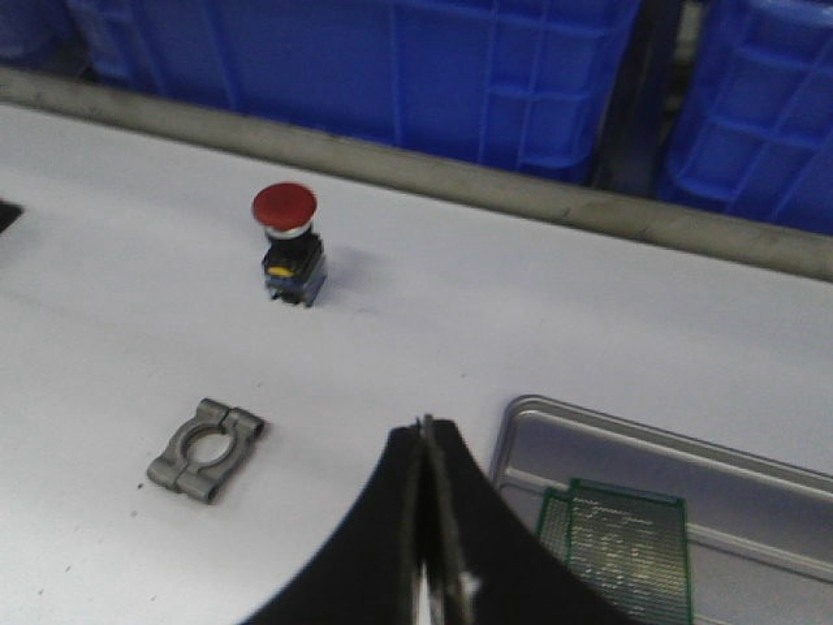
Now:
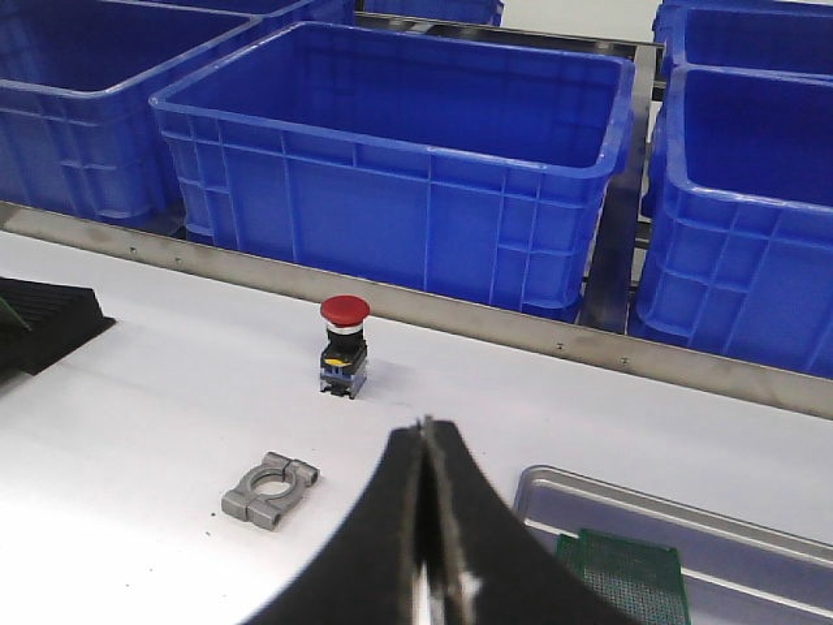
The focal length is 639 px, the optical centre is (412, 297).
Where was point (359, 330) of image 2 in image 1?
[308, 228]
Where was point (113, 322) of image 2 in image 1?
[20, 211]
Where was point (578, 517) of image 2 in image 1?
[570, 458]
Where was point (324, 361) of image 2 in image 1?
[268, 269]
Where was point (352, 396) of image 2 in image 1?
[307, 303]
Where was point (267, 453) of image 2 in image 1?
[202, 401]
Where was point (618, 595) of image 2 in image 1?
[608, 565]
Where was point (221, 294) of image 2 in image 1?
[149, 158]
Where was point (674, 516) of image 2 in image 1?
[688, 453]
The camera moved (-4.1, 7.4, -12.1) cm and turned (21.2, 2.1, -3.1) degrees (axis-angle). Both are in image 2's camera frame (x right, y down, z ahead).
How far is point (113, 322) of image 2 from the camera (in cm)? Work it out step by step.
Match in image 1: (20, 211)
Lens distortion: small
With the camera's turn undone = (20, 211) rotated by (-21.2, -2.1, 3.1) degrees = (-20, 429)
Shift in x = -20 - 113 = -133 px
Pixels from centre = -20 - 412 = -432 px
Depth = (focal length * move right - pixels from centre * move ahead) / shift = (639 * (-4.1) - (-432) * (-12.1)) / (-133) = (-2619.9 - 5227.2) / (-133) = -7847.1 / (-133) = 59.0 cm
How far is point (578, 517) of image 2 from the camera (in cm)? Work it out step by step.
Match in image 1: (570, 458)
Lens distortion: small
With the camera's turn undone = (570, 458) rotated by (-21.2, -2.1, 3.1) degrees = (555, 757)
Shift in y = 757 - 517 = 240 px
Pixels from centre = 757 - 297 = 460 px
Depth = (focal length * move down - pixels from centre * move ahead) / shift = (639 * 7.4 - 460 * (-12.1)) / 240 = (4728.6 - (-5566)) / 240 = 10294.6 / 240 = 42.9 cm
